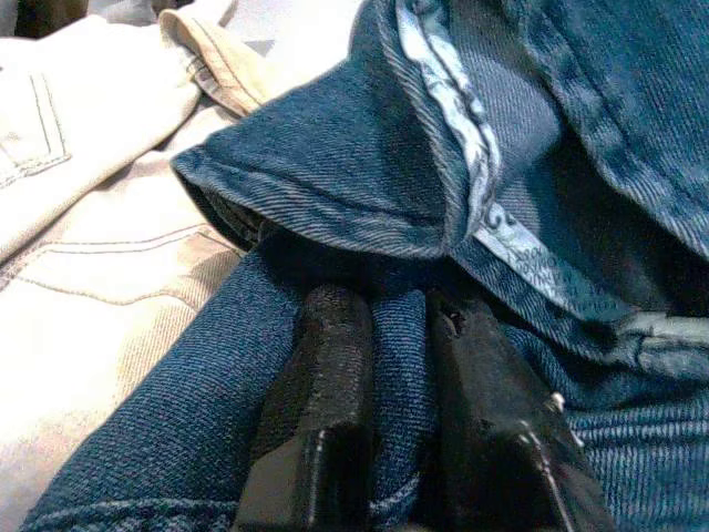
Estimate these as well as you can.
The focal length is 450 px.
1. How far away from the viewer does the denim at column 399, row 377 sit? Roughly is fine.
Roughly 0.08 m.
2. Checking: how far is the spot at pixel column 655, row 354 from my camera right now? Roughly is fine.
The spot at pixel column 655, row 354 sits about 0.08 m away.
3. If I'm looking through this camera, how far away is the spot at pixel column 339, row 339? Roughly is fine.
It's roughly 0.08 m from the lens.
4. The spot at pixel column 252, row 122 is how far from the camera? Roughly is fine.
Depth: 0.09 m.
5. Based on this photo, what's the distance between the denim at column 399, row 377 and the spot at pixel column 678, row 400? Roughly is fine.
Best guess: 0.05 m.
